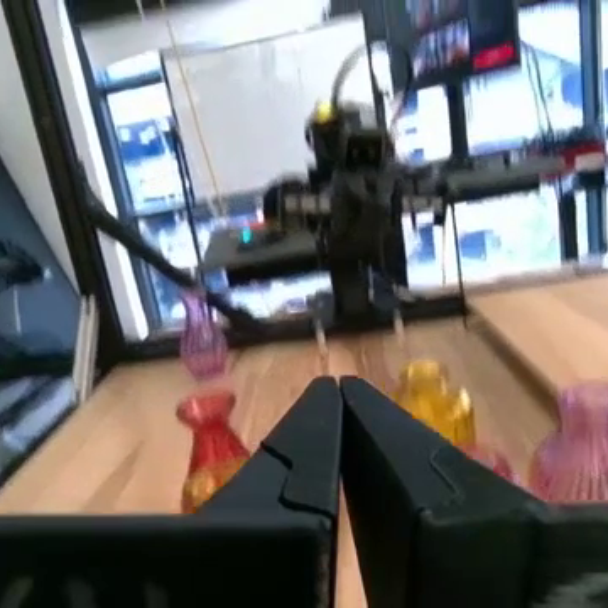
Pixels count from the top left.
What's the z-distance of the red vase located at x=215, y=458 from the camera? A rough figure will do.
28 cm
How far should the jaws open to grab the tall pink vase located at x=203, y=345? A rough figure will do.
5 cm
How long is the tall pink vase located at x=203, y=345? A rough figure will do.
11 cm
